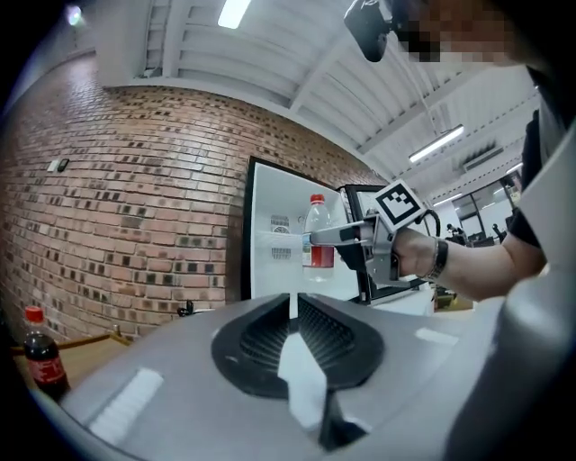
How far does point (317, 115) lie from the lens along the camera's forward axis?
1.601m

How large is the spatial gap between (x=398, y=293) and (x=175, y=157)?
1291 millimetres

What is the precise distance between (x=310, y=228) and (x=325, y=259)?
0.066 m

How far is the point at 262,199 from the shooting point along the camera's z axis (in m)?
0.518

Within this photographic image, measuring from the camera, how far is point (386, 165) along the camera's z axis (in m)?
2.539

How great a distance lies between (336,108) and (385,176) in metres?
1.829

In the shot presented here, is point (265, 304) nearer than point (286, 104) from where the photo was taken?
Yes

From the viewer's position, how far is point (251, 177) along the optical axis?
345 millimetres

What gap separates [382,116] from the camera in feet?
4.958

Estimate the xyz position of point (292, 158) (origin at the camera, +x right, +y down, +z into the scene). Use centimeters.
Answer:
(1.0, -57.1, 107.0)

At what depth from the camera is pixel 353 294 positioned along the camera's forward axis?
42.5 cm

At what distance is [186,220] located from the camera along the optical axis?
560 mm

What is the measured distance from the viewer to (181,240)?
52.3cm

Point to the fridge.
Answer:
(271,244)

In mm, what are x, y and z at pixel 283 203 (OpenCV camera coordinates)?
(-33, -99, 560)

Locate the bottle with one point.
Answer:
(319, 258)

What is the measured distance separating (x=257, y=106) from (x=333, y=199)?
132.7 centimetres

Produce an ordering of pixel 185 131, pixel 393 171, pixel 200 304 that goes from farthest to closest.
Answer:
1. pixel 393 171
2. pixel 185 131
3. pixel 200 304

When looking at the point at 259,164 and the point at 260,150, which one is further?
the point at 260,150
